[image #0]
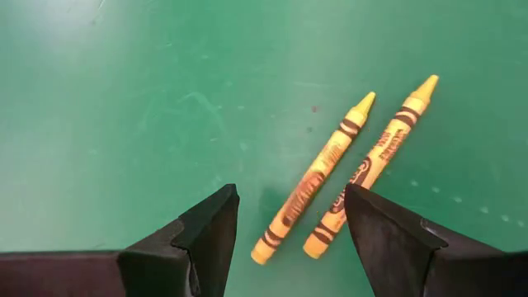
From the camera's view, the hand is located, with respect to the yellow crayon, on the left.
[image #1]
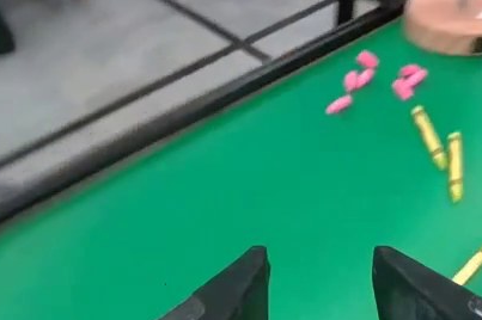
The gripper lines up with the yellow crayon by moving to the right.
